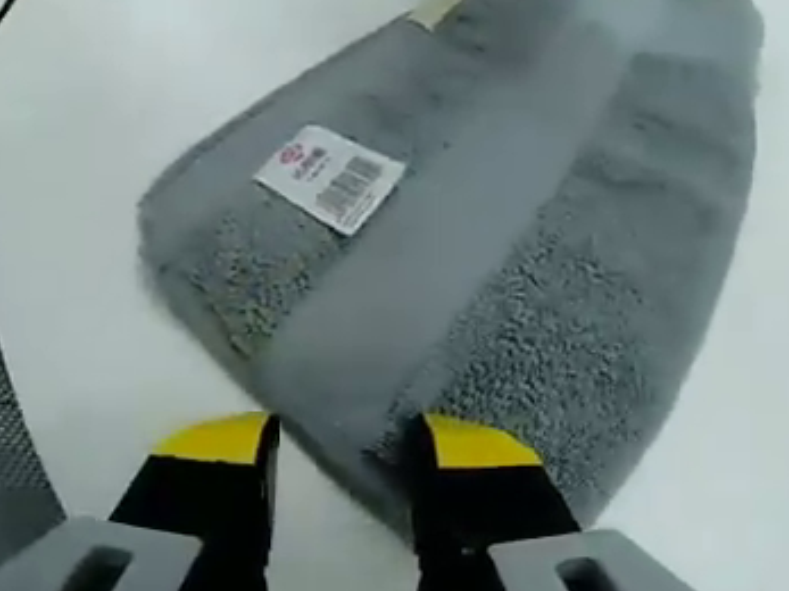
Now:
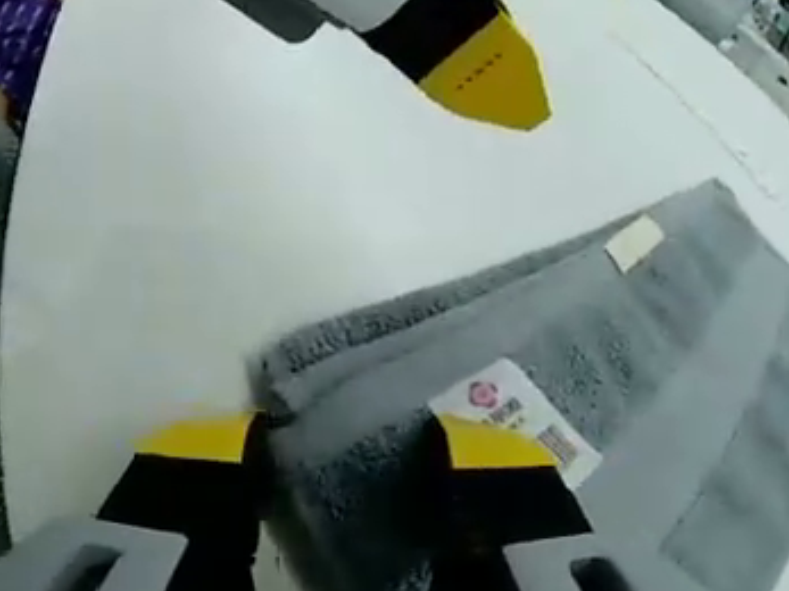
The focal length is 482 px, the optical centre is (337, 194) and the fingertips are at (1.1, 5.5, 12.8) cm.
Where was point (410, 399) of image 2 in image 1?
[235, 178]
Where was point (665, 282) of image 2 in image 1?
[477, 24]
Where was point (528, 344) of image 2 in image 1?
[331, 109]
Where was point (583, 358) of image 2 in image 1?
[387, 102]
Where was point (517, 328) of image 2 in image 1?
[317, 100]
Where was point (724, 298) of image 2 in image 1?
[559, 21]
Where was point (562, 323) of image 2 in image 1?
[364, 85]
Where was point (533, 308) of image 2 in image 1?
[332, 82]
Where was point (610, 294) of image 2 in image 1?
[415, 50]
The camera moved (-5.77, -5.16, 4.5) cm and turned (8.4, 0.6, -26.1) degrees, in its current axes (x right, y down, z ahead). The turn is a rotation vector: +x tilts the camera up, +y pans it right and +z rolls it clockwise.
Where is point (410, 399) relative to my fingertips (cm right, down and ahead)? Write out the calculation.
Same point in image 1: (235, 178)
Lens distortion: too large to triangulate
Depth ≈ 11.9 cm
Right of the camera ≈ 1.9 cm
Down from the camera ≈ 5.4 cm
From the fingertips = (right, down, depth) − fingertips = (1.9, 5.4, 11.9) − (1.1, 5.5, 12.8) = (0.8, -0.1, -0.9) cm
Between the fingers? yes
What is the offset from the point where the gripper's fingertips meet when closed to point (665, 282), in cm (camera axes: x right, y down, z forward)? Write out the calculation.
Same point in image 1: (477, 24)
Lens distortion: too large to triangulate
Depth ≈ 17.5 cm
Right of the camera ≈ 14.5 cm
Down from the camera ≈ 3.9 cm
From the fingertips = (right, down, depth) − fingertips = (14.5, 3.9, 17.5) − (1.1, 5.5, 12.8) = (13.4, -1.6, 4.7) cm
Between the fingers? no
